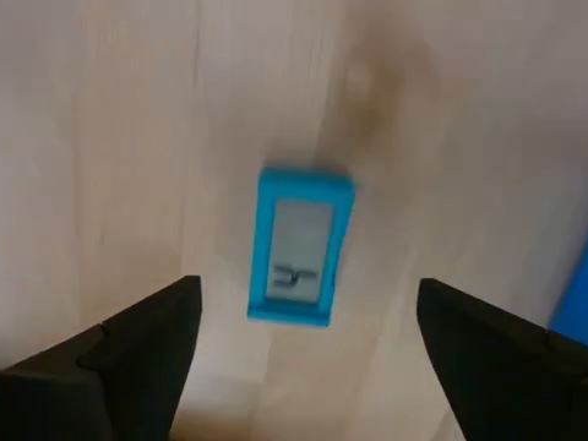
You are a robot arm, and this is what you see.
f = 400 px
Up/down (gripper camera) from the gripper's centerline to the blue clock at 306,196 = Up.
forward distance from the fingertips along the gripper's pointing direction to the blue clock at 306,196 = 4.7 centimeters.
